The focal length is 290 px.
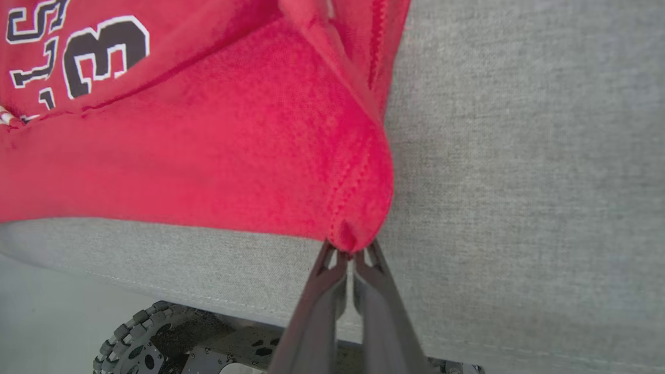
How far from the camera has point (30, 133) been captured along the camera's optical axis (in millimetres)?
176

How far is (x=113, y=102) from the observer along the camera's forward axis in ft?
0.490

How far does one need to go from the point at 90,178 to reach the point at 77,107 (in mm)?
42

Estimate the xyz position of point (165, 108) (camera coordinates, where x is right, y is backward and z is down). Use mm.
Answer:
(-78, -137, -37)

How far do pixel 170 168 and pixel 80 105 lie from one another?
7.4 cm

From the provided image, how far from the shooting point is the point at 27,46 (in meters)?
0.178

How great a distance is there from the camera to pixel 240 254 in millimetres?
149

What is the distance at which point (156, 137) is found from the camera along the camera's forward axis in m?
0.138

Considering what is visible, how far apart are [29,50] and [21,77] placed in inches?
0.75

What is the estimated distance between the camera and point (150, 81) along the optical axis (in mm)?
136

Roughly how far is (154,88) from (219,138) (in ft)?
0.154

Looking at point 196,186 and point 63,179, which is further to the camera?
point 63,179

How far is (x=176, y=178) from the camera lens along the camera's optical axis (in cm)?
13.7

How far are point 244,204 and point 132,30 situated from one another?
10.5 cm

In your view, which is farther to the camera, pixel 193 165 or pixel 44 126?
pixel 44 126

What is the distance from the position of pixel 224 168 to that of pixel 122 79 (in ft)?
0.242

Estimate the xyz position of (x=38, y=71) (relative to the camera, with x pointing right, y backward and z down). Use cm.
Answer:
(-18.1, -17.4, -7.1)

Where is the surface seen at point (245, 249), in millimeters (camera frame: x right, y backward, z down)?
(-43, -147, 31)

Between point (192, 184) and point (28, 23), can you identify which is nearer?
point (192, 184)

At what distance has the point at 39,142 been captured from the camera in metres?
0.169

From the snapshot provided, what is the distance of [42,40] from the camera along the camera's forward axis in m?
0.171
